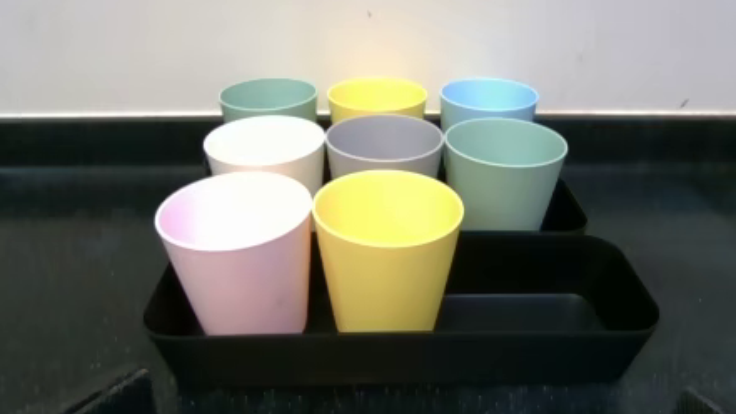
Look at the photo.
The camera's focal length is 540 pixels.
[request] How far does the camera sit from the tray at (x=396, y=353)?
[reply] 26.3 centimetres or so.
[request] Let me know the depth of the spot at pixel (x=327, y=247).
[reply] Close to 25.3 centimetres.
[request] Which one is more distant from the lens: the spot at pixel (x=90, y=244) or the spot at pixel (x=381, y=207)?
[reply] I think the spot at pixel (x=90, y=244).
